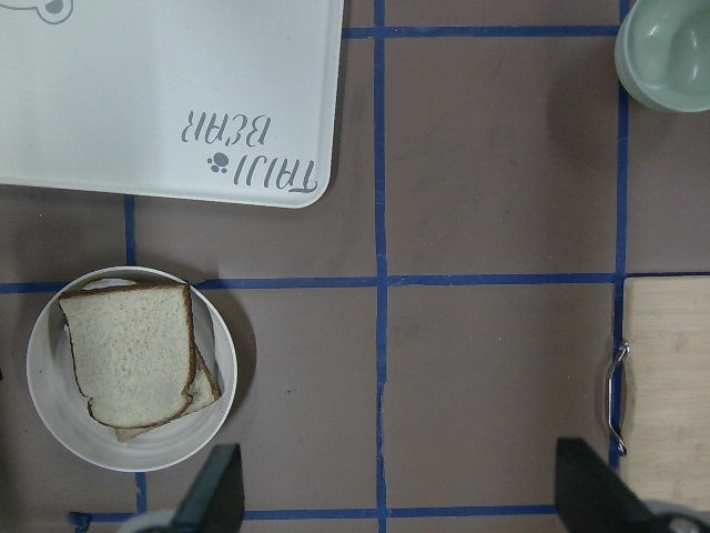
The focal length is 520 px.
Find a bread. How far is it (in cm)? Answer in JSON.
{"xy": [131, 338], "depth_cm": 46.9}
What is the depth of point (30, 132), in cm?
49.1
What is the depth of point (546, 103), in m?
0.498
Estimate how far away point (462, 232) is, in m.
0.507
